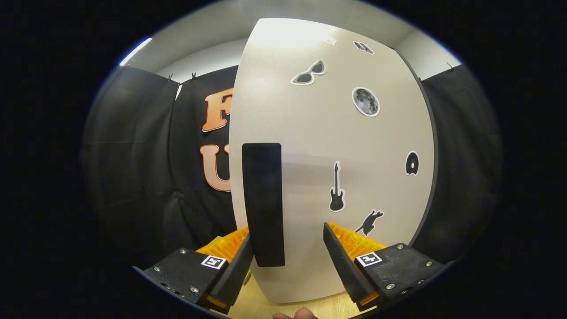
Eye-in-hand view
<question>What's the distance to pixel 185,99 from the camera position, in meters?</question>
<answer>0.745 m</answer>
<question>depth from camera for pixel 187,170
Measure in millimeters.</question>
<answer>712 mm</answer>
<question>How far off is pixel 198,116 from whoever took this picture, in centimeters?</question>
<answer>72.5 cm</answer>
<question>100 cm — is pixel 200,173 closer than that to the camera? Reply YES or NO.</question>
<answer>YES</answer>
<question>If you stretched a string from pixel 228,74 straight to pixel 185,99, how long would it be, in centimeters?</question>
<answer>36.9 cm</answer>
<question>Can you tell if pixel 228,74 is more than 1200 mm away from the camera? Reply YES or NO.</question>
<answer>NO</answer>
